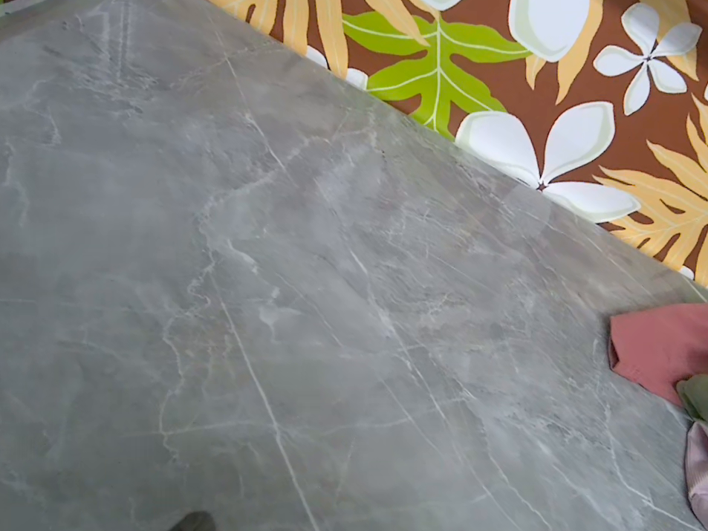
Tell me how far into the scene the point at <159, 291> sits, measured from the camera. Give it in cm. Just the number.
=> 29.3
Has the point at <697, 255> got more than 26 cm of space between it and the camera? True or false?
=> True.
How far off is the point at <258, 297> from whoever took this picture, in cm? Just the number.
=> 31.0
Hey, which is nearer the camera, the point at <573, 506> or the point at <614, 25>?
=> point at <573, 506>
Camera distance of the point at <293, 340>, in cm? Just the number.
=> 29.8
What's the range from the camera to the point at <501, 240>, in cm? Just the number.
=> 43.2
What's the spatial distance between the point at <159, 291> and the point at <501, 240>, in cm? Just the number.
=> 27.3
What's the as-the-crow-flies distance from the point at <573, 506> to the point at <293, 340>, in cm? Just the number.
=> 19.3
